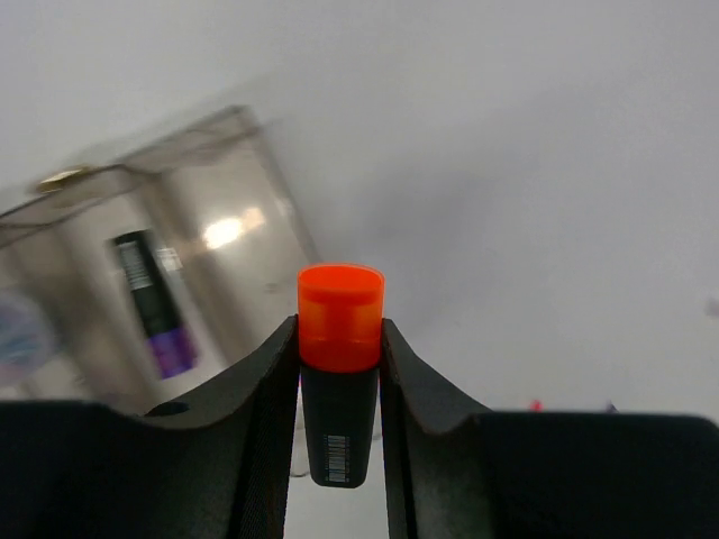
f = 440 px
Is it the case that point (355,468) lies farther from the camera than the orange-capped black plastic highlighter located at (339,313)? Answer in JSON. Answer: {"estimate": true}
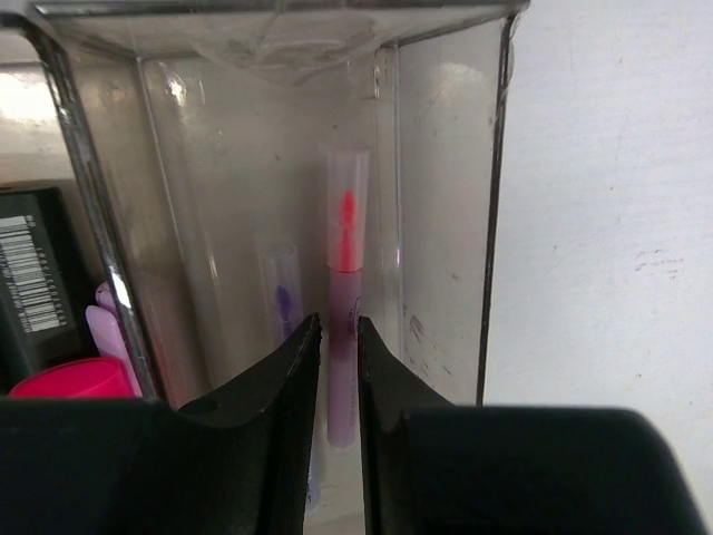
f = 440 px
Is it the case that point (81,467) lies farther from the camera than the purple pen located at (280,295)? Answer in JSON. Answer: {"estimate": false}
